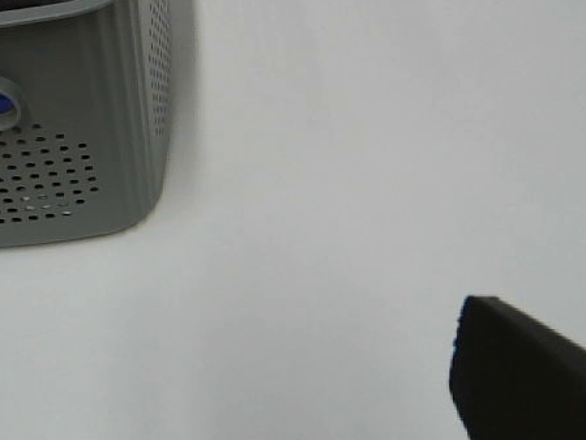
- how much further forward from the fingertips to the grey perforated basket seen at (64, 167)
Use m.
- approximately 0.250 m
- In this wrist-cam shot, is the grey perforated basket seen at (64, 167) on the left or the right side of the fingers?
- left
